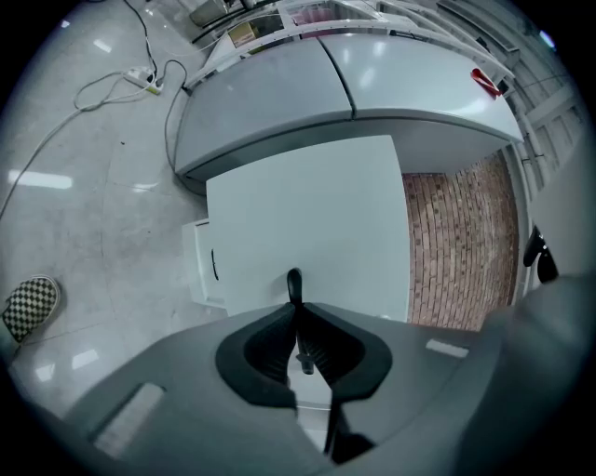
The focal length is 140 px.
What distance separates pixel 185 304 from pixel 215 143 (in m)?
0.595

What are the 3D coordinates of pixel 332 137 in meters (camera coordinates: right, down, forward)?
(0.108, -0.316, 0.395)

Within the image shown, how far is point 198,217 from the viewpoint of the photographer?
0.543 m

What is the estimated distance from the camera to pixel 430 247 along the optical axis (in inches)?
28.48

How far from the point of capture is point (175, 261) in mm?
429

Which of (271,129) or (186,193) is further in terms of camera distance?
(186,193)

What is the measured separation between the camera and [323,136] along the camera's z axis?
388 mm

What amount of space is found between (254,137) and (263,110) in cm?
8.3

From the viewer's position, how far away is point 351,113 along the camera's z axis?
29.0cm

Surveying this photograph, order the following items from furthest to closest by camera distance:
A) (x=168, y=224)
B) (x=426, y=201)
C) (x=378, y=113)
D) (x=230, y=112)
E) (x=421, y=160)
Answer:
(x=426, y=201)
(x=421, y=160)
(x=168, y=224)
(x=230, y=112)
(x=378, y=113)

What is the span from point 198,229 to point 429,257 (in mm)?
1255

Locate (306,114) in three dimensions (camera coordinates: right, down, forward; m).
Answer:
(0.019, -0.310, 0.298)

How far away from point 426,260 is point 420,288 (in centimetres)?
19.2

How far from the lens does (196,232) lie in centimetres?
44.2

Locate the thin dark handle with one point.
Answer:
[293,284]

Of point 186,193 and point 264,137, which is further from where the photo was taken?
point 186,193

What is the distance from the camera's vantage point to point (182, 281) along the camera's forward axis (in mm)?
440

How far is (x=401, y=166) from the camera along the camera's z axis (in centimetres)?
62.0
